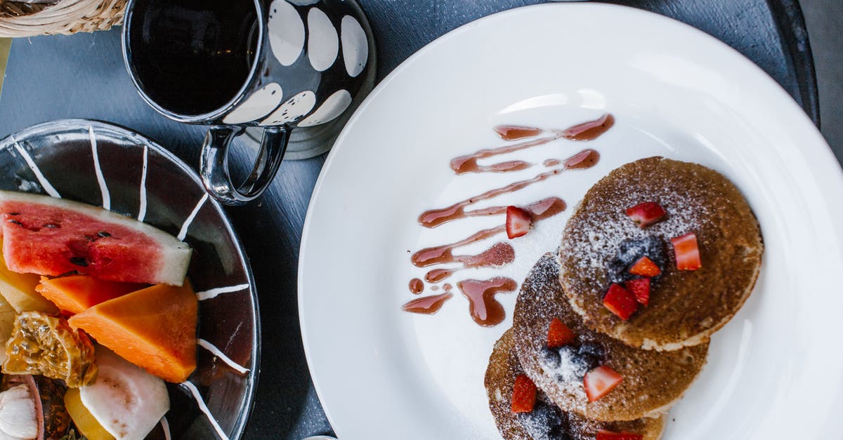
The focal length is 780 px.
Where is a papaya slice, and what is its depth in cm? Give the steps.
Position in the image: (148, 329)
Endpoints: (71, 317), (195, 339)
Apparent size = √((195 − 71)² + (339 − 317)²) = 126 px
Real size ≈ 6.7 cm
Distance = focal length × real size ÷ apparent size = 780 × 6.7 ÷ 126 = 41.5 cm
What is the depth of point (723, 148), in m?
0.360
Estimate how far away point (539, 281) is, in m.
0.389
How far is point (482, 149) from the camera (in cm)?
40.6
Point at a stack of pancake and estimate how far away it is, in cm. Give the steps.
Position in the image: (650, 330)
Endpoints: (521, 438), (723, 178)
Apparent size = √((723 − 521)² + (438 − 178)²) = 329 px
Real size ≈ 15.3 cm
Distance = focal length × real size ÷ apparent size = 780 × 15.3 ÷ 329 = 36.3 cm
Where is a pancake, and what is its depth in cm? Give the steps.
Position in the image: (674, 286)
Endpoints: (561, 263), (762, 241)
Apparent size = √((762 − 561)² + (263 − 241)²) = 202 px
Real size ≈ 9.2 cm
Distance = focal length × real size ÷ apparent size = 780 × 9.2 ÷ 202 = 35.5 cm
